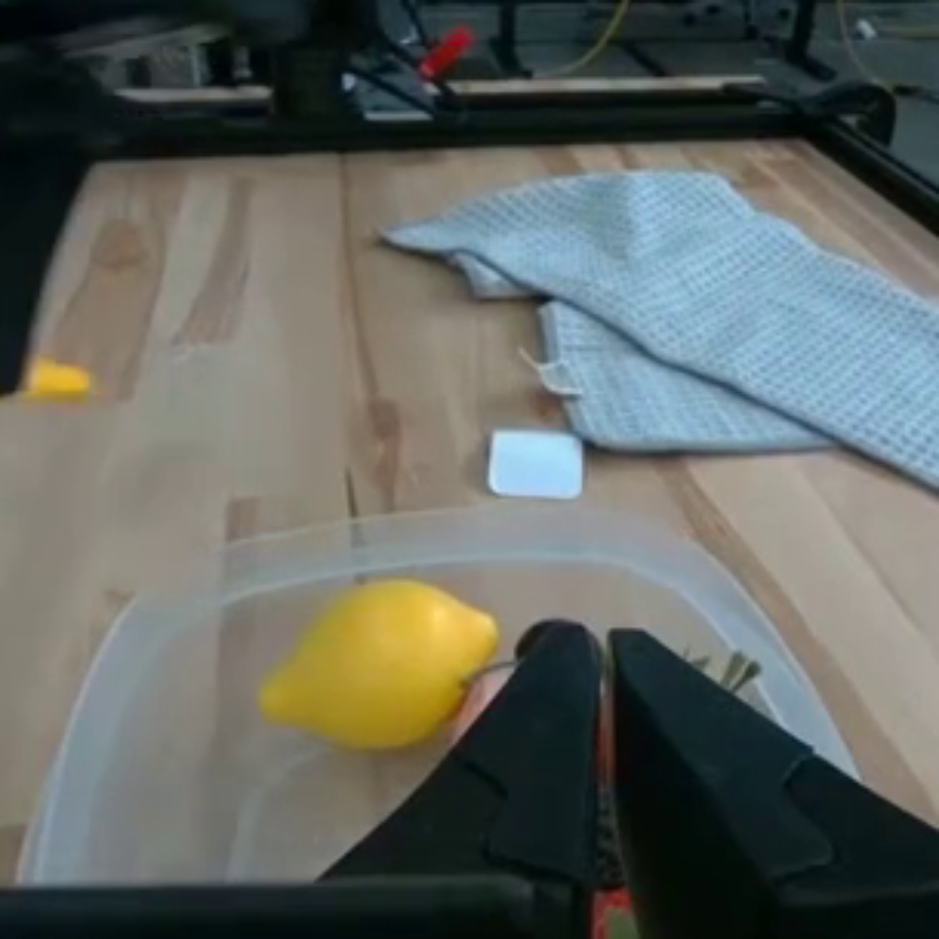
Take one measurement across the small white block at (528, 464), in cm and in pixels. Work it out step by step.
True span ≈ 3.6 cm
Endpoints: (491, 464), (583, 464)
Span in pixels = 583 - 491 = 92 px
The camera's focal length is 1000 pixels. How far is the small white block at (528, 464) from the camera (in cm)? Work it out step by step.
Distance = focal length × true span / span in pixels = 1000 × 3.6 / 92 = 39.1 cm
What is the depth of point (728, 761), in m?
0.073
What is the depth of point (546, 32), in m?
4.730
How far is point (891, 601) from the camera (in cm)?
33.6
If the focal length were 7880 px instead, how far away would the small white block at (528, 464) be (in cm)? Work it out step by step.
Distance = focal length × true span / span in pixels = 7880 × 3.6 / 92 = 308.3 cm
